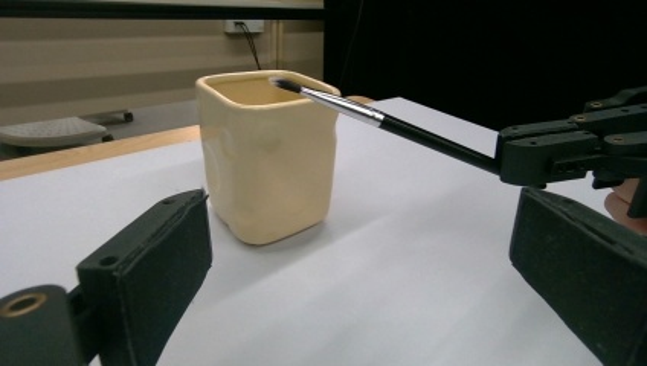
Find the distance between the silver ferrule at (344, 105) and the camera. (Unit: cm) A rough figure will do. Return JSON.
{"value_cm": 15}
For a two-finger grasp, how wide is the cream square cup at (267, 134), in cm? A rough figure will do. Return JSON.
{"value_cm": 9}
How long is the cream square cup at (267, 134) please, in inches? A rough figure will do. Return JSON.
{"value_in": 5}
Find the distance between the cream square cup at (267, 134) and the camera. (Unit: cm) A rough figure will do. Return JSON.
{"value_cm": 20}
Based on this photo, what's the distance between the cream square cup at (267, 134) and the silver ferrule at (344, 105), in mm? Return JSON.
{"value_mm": 63}
